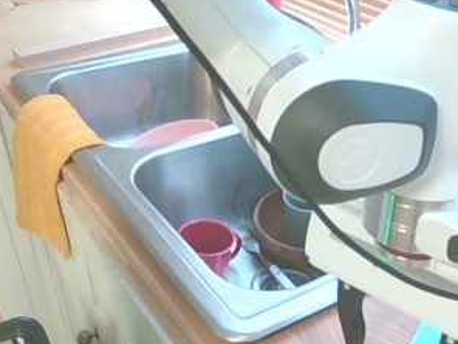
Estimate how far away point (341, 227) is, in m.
0.53
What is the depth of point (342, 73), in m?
0.37
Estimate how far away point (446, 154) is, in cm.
40.9
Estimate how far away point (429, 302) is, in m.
0.49
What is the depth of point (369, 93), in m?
0.36
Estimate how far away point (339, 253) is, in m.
0.54
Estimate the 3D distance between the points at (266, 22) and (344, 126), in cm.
13.2
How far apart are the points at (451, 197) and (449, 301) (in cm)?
9.3
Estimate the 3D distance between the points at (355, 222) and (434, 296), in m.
0.09
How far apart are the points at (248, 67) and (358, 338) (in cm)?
29.3
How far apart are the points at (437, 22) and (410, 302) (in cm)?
23.0
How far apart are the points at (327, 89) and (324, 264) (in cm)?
23.1
